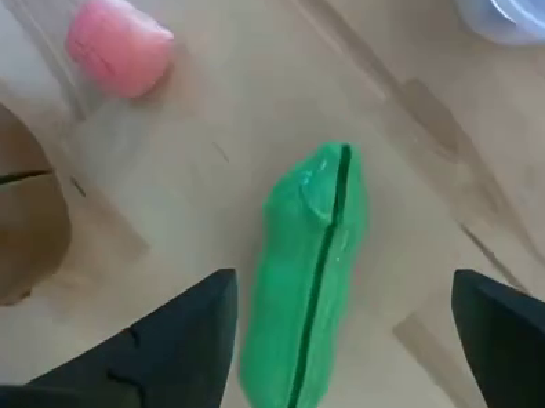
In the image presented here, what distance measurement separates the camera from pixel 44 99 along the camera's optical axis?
0.166m

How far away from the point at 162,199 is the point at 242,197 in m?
0.029

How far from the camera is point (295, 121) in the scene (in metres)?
0.158

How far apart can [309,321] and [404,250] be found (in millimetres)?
48

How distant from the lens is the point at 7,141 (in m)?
0.136

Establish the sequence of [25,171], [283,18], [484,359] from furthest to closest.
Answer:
[283,18] > [25,171] > [484,359]

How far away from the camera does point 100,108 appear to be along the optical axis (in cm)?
16.5

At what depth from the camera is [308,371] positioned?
0.132 m

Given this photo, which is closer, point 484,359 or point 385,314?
point 484,359

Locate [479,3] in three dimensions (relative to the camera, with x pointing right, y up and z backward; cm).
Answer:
(7.2, 7.0, -15.0)

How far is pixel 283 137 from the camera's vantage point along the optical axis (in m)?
0.159

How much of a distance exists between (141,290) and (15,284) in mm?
40

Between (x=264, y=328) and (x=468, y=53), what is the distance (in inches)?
4.57

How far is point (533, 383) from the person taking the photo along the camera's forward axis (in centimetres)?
7.2

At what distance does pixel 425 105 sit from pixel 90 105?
118 millimetres

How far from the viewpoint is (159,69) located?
150mm

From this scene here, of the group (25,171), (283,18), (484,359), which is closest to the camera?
(484,359)

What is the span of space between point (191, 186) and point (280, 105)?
4.3 centimetres

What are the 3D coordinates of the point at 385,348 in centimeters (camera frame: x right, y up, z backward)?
(4.1, -5.3, -15.9)

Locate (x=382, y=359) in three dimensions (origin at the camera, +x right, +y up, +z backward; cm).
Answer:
(4.0, -5.7, -15.9)

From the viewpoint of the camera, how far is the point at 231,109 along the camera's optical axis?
0.526ft

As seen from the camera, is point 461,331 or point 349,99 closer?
point 461,331
